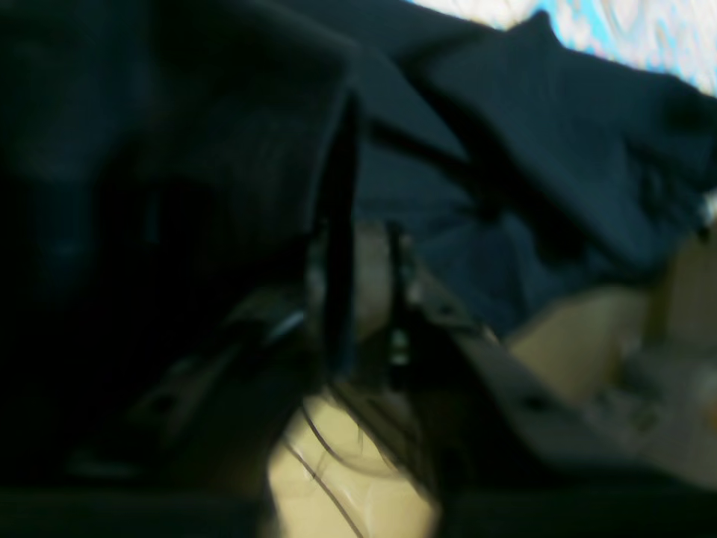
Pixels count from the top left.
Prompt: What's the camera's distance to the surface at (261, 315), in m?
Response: It's about 0.085 meters away.

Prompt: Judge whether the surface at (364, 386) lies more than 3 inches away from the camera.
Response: Yep

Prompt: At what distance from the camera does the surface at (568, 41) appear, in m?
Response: Approximately 0.244 meters.

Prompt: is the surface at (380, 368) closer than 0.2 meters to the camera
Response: Yep

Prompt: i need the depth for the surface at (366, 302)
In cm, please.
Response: Maybe 9.5 centimeters.

